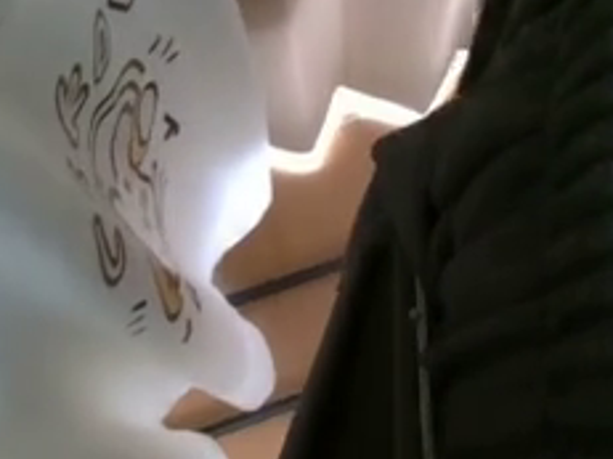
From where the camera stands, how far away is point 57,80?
0.369 meters

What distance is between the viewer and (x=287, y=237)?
126.0 centimetres

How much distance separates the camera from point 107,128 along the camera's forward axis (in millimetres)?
459

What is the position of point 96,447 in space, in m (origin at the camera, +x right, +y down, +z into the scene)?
(-0.096, 0.101, 0.406)

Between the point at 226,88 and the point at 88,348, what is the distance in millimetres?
316

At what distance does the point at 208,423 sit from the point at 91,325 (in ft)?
2.751

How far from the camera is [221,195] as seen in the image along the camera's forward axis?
767 mm

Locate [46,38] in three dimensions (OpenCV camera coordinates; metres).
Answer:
(-0.098, -0.073, 0.345)

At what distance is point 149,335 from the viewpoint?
1.490 feet

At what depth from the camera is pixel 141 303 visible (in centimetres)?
43.5

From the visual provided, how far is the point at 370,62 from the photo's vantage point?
1158mm

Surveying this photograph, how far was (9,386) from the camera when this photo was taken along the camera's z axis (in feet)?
1.033

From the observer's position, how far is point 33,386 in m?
0.334

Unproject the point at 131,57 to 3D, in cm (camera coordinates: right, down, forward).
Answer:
(-9.1, -9.2, 47.3)
